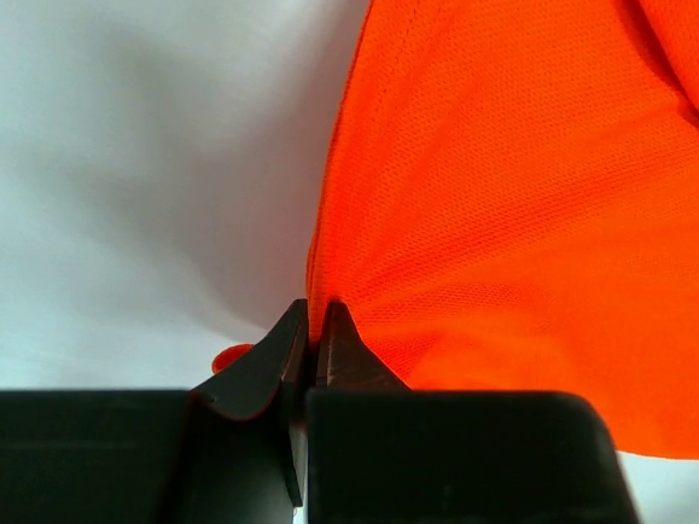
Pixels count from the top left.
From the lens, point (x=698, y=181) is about 19 cm away.
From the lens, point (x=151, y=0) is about 13 cm away.
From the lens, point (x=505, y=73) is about 15 cm away.
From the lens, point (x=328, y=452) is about 3 cm away.
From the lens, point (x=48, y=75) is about 13 cm away.
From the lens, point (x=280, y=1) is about 13 cm away.
